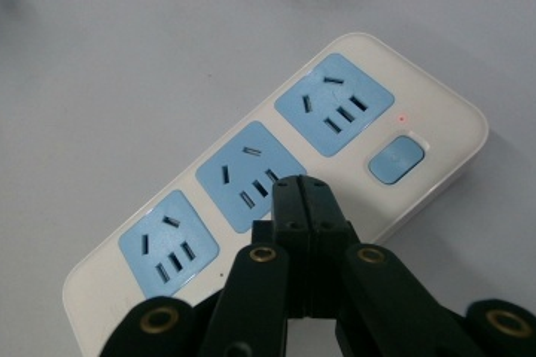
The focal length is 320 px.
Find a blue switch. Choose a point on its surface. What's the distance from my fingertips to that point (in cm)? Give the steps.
Where the fingertips would meet: pixel (290, 197), depth ~ 11.2 cm
Blue switch: pixel (396, 158), depth ~ 11.0 cm
Forward = object depth - fingertip depth = 11.0 - 11.2 = -0.2 cm
Right of the fingertips ~ 3.6 cm
Down from the fingertips ~ -1.3 cm
Total distance = sqrt(forward**2 + right**2 + down**2) = sqrt((-0.2)**2 + 3.6**2 + (-1.3)**2) = 3.8 cm
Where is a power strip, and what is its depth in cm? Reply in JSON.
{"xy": [173, 246], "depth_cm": 12.3}
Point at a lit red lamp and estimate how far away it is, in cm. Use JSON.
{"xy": [401, 116], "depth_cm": 11.4}
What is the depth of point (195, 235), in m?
0.122
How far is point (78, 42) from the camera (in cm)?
23.3
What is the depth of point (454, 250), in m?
0.121
